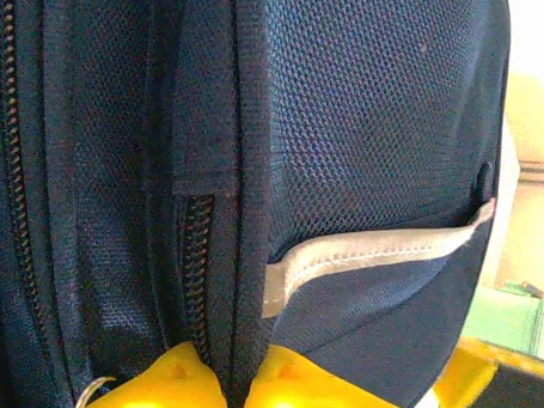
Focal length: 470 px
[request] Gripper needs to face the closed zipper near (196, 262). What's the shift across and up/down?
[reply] 8 mm left and 25 mm up.
